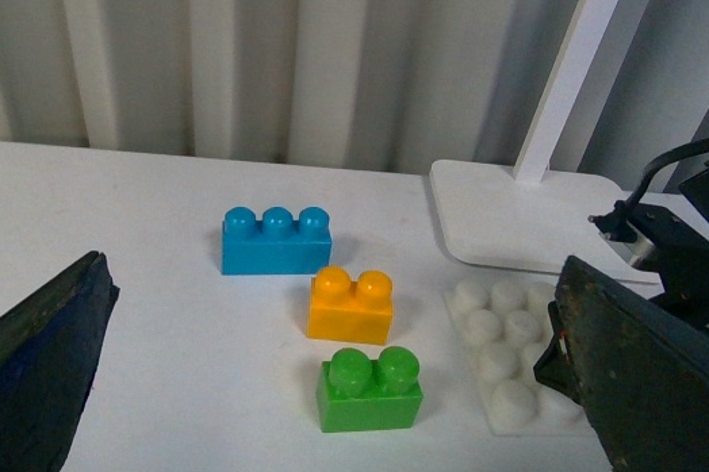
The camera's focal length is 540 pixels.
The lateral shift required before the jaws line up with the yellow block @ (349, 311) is 5 cm right.
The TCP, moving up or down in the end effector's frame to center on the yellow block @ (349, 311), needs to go 24 cm down.
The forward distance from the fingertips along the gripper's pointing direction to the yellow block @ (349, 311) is 23 cm.
